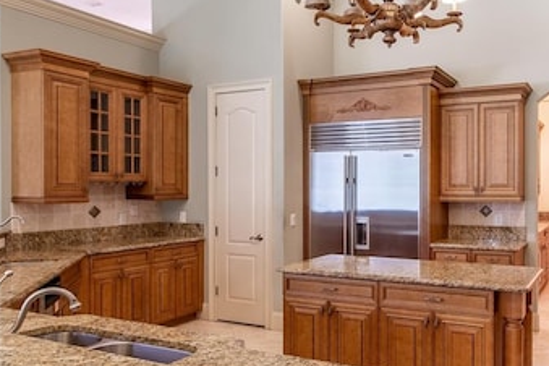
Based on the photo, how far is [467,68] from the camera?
5.28 m

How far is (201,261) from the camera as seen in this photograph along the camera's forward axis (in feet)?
19.2

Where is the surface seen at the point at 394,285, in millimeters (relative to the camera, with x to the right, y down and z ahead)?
(707, 607, 3022)

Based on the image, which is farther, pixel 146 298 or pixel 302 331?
pixel 146 298

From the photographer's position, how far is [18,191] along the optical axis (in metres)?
4.96

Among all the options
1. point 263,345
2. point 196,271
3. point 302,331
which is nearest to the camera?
point 302,331

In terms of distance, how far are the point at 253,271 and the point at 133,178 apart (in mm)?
1514

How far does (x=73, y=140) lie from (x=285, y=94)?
1.96 meters

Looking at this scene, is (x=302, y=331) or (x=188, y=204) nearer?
(x=302, y=331)

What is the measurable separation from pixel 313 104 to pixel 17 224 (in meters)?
2.91

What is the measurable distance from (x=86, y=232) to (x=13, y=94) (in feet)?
4.57

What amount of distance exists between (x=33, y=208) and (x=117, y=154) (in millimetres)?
870

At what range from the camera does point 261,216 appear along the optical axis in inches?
217

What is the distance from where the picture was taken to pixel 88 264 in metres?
4.71

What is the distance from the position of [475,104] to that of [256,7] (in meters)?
2.41

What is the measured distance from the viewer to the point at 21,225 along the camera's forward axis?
502cm

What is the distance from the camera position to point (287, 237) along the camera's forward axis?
17.7 feet

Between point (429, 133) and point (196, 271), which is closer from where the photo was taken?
point (429, 133)

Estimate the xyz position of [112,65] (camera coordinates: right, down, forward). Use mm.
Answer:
(-1614, -1192, 5883)

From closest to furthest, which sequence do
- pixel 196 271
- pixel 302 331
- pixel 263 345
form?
pixel 302 331, pixel 263 345, pixel 196 271

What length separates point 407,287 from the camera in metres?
2.97

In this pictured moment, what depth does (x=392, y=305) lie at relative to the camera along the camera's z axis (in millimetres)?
3030

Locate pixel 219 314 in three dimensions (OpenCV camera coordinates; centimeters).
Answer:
(-56, 142, 578)
